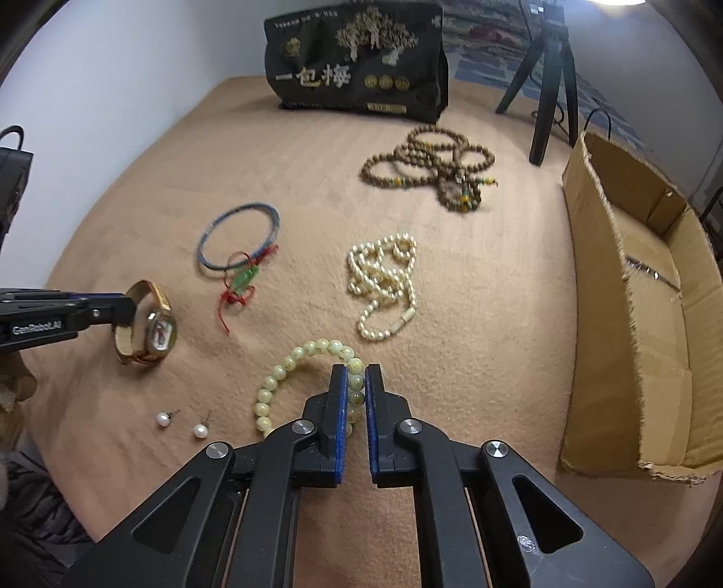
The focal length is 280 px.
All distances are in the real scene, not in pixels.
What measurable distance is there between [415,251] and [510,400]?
4.12 inches

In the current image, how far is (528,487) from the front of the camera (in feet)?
0.15

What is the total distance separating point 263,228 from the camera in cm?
20.0

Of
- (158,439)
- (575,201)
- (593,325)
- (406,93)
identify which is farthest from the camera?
(406,93)

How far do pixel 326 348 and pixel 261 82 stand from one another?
55.5 centimetres

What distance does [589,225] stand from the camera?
0.13 meters

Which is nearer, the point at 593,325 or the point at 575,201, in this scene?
the point at 593,325

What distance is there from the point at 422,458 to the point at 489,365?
92 mm

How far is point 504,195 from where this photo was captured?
196mm

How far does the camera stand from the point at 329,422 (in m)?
0.08

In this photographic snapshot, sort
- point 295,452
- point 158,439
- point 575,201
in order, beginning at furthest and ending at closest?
point 575,201 > point 158,439 > point 295,452

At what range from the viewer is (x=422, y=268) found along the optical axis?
0.17m

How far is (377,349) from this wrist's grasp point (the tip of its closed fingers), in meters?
0.02

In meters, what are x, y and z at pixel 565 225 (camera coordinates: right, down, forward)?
(0.173, -0.062, 0.176)

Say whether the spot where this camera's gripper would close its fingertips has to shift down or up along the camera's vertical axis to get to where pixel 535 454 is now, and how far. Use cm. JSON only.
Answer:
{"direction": "down", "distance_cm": 4.5}

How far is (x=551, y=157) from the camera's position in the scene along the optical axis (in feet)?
0.75

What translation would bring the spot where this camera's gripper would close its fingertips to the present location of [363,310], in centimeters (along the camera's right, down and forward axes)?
(0.3, -3.1, 2.8)

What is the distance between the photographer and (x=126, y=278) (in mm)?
198

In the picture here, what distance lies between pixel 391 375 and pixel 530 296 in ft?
0.33

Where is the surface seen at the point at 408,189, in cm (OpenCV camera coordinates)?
(4.2, -8.8, 20.5)

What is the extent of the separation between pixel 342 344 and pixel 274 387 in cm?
4.4

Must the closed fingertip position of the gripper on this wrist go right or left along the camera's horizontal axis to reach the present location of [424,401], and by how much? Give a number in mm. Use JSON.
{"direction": "right", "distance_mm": 33}

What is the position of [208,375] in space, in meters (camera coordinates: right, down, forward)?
(-0.090, 0.046, 0.149)

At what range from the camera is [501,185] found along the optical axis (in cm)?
20.3

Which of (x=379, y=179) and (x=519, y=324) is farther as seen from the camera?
(x=379, y=179)

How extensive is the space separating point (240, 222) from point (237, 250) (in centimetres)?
3.1
